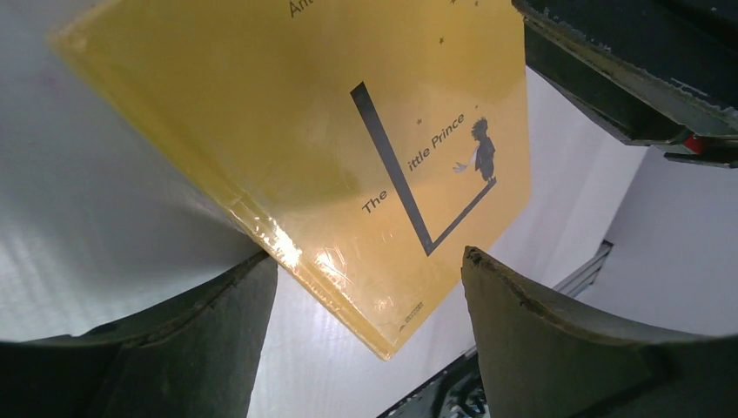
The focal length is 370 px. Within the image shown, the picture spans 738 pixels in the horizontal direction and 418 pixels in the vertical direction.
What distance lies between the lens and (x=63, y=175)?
9.3cm

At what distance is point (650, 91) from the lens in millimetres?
119

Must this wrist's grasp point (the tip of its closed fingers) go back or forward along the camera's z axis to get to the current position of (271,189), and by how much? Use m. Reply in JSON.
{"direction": "back", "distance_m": 0.033}

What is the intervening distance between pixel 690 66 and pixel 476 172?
0.301 feet

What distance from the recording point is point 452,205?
0.18m

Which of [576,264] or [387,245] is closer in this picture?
[387,245]

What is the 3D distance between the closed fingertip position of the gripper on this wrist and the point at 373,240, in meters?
0.01

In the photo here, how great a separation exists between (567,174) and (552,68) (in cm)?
16.8

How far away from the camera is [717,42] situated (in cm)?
10.9

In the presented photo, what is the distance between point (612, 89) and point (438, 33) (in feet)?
0.33

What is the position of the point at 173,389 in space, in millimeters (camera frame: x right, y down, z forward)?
(-39, 35, 73)

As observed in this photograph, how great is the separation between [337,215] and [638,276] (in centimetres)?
61.8

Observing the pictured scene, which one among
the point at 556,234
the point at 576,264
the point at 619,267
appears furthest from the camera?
the point at 619,267

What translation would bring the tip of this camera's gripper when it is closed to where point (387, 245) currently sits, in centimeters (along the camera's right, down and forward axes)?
(0.9, -0.3, 1.5)

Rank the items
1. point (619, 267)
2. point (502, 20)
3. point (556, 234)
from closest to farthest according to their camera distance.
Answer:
point (502, 20)
point (556, 234)
point (619, 267)

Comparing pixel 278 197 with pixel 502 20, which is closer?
pixel 278 197

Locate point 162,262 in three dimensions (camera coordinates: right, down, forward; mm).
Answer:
(-67, 17, 120)

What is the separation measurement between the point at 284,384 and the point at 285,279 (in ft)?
0.23

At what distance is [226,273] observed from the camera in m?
0.11

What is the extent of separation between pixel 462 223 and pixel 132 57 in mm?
160

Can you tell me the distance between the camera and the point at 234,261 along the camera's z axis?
138 mm

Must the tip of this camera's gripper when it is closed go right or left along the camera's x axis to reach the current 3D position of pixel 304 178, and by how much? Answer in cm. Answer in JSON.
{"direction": "left", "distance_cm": 2.0}

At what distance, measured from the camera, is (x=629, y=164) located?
17.29 inches

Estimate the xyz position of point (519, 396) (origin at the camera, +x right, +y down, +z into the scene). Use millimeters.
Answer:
(36, 46, 91)

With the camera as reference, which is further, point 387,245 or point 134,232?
point 387,245

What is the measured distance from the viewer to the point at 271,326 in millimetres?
166

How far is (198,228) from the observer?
0.404 ft
